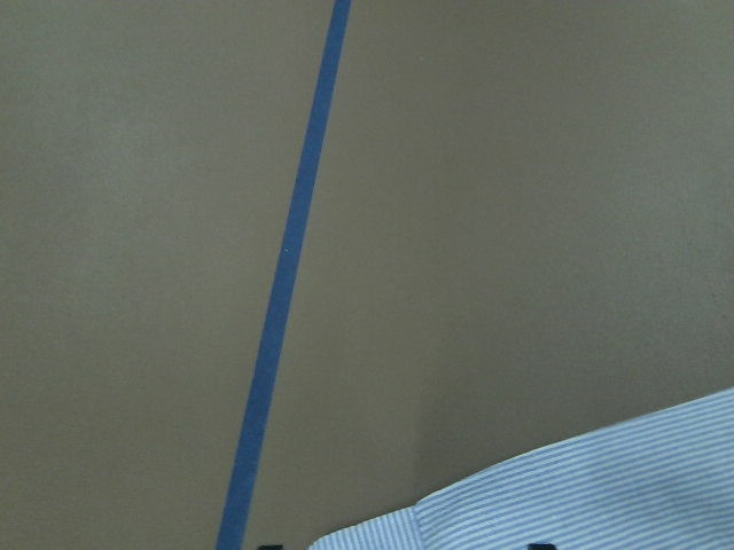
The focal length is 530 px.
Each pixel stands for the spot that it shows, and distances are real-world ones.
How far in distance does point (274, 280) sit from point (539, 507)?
14.9 centimetres

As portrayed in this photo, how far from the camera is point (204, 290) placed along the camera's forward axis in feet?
0.812

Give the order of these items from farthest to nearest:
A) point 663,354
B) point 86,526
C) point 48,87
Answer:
point 48,87
point 663,354
point 86,526

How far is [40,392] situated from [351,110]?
0.663 feet

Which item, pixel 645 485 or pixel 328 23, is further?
pixel 328 23

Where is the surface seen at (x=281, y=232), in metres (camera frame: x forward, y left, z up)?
(0.260, 0.042, 0.023)

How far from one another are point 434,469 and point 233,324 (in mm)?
107

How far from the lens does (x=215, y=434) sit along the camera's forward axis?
0.729 feet

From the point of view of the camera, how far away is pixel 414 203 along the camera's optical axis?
26.8 cm

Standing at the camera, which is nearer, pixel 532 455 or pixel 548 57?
pixel 532 455

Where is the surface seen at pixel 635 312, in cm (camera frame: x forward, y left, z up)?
(24.7, -12.4, -1.6)

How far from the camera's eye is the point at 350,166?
27.6 centimetres

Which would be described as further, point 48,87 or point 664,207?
point 48,87

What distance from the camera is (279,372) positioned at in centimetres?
23.3

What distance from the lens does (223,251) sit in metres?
0.256

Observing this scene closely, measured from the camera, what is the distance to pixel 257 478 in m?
0.216

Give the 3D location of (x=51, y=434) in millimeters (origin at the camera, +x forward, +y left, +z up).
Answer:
(221, 132, -65)

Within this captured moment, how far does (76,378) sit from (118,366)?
18 millimetres

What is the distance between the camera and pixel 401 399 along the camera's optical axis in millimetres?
229

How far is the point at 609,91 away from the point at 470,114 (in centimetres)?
8.2

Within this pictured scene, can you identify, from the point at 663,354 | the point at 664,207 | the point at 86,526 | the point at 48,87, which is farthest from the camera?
the point at 48,87

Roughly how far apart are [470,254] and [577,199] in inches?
2.54

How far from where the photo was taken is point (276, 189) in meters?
0.270
